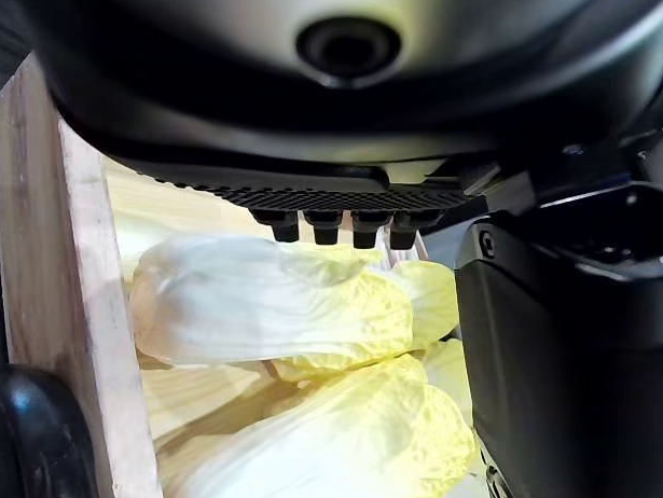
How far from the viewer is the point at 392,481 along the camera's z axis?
0.174 meters

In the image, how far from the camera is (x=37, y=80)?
135 millimetres

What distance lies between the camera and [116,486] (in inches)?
3.94

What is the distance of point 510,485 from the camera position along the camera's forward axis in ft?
0.212

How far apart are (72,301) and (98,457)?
0.172ft

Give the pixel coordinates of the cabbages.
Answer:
(270, 305)

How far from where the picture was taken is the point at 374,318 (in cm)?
21.3

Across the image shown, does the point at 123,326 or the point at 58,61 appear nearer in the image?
the point at 58,61

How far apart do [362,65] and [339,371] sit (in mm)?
190

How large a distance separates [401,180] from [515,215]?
22 mm

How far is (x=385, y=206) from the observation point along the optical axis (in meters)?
0.083

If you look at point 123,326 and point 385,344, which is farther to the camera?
point 385,344

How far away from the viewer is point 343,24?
37 millimetres

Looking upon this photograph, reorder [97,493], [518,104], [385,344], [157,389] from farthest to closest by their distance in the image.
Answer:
[385,344], [157,389], [97,493], [518,104]

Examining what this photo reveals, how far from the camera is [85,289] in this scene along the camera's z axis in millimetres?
115

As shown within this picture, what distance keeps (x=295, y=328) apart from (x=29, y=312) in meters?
0.111

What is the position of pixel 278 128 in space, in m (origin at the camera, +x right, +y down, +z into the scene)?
(-0.008, -0.018, 0.049)

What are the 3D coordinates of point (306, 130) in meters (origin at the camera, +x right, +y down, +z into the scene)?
(-0.004, -0.017, 0.049)
